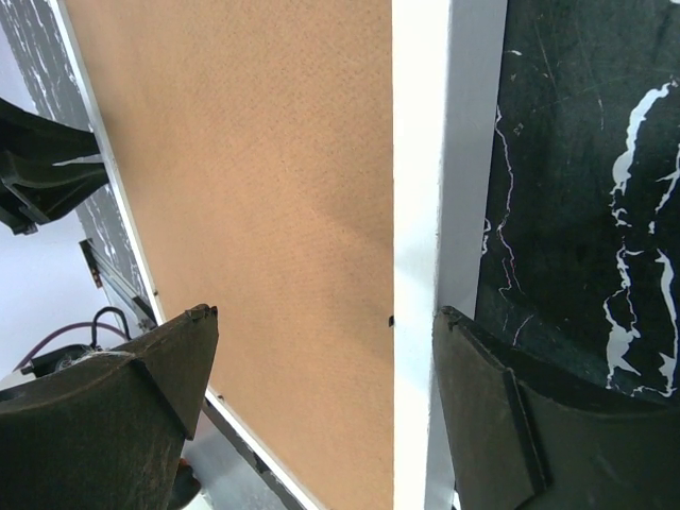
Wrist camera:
farther one between pixel (226, 140) and pixel (113, 404) = pixel (226, 140)
lens-to-pixel (54, 130) distance (cm) = 36.1
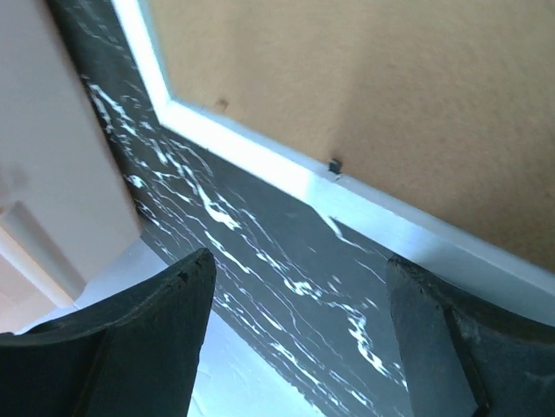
farther one between pixel (321, 29) and pixel (68, 29) = pixel (68, 29)
lens-to-pixel (367, 85) distance (cm) = 11.4
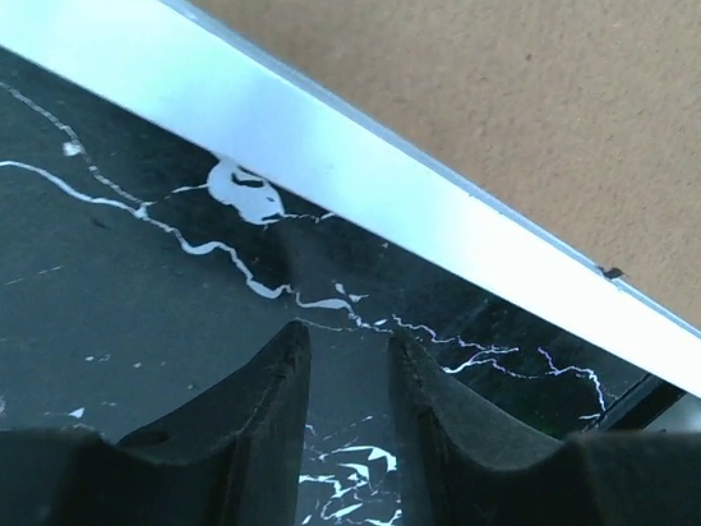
farther one between pixel (73, 382) and pixel (3, 50) = pixel (73, 382)
lens-to-pixel (239, 337) distance (cm) = 15.4
